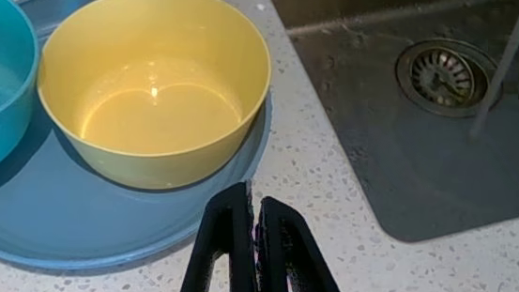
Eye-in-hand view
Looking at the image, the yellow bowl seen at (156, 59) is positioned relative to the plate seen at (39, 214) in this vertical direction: up.
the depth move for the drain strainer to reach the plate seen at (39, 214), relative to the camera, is closer
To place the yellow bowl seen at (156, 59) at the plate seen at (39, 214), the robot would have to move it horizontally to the left in the image.
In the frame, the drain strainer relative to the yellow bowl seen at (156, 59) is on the right.
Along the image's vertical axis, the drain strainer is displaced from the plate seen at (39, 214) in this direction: up.
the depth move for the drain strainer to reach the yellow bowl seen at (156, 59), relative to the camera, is closer
